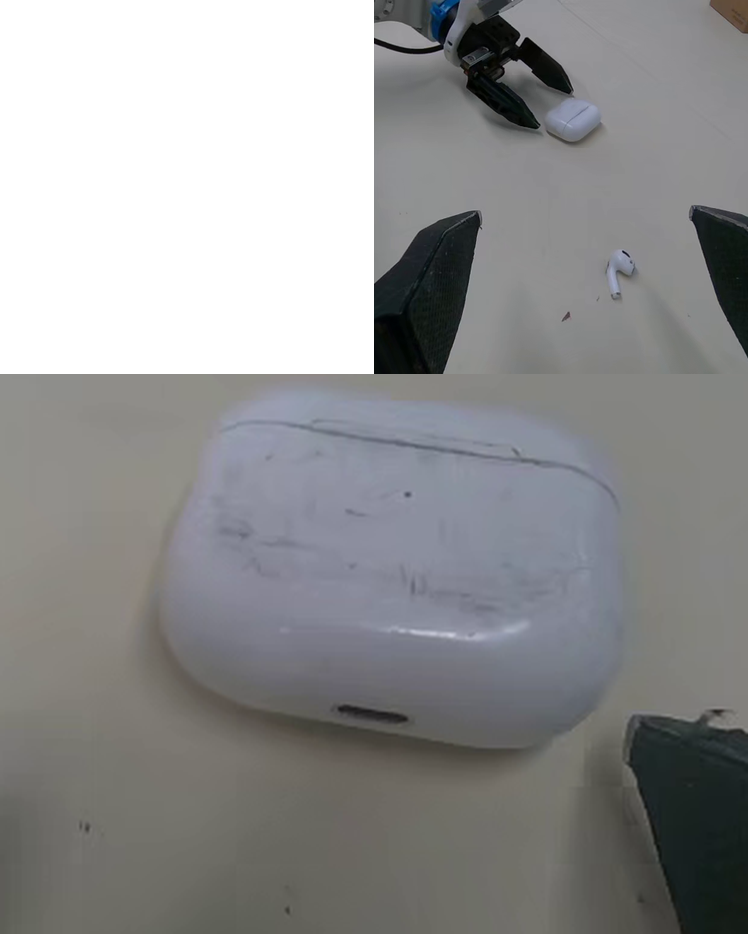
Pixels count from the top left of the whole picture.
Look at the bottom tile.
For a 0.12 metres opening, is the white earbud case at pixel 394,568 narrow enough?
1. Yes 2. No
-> 1. Yes
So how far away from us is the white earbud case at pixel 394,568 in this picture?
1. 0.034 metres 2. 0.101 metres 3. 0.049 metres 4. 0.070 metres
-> 2. 0.101 metres
